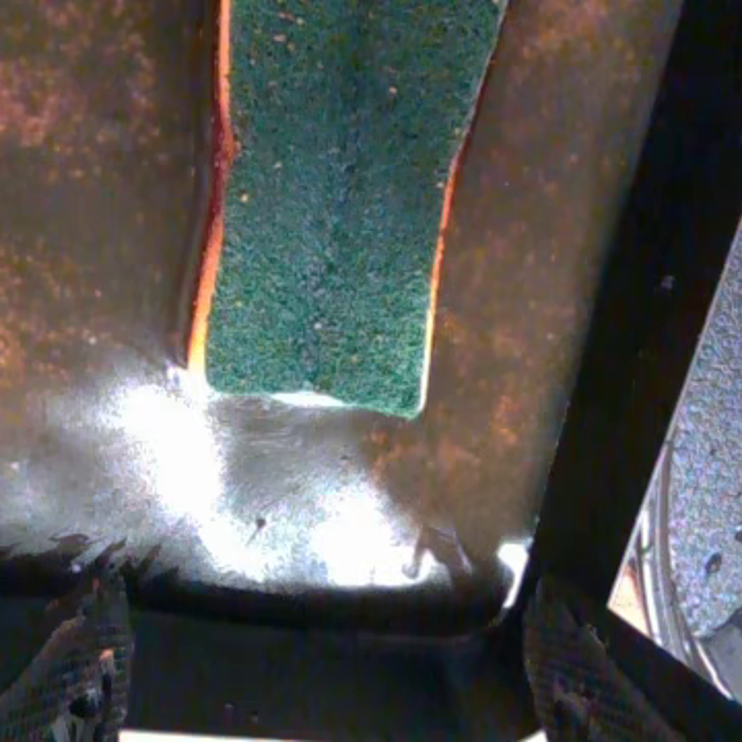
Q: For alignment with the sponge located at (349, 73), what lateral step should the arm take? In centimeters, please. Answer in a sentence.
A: My estimate is 0.4 cm right.
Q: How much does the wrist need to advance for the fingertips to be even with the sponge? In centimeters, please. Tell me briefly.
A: 6.0 cm ahead.
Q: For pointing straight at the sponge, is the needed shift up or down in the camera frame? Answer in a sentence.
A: That's a move up.
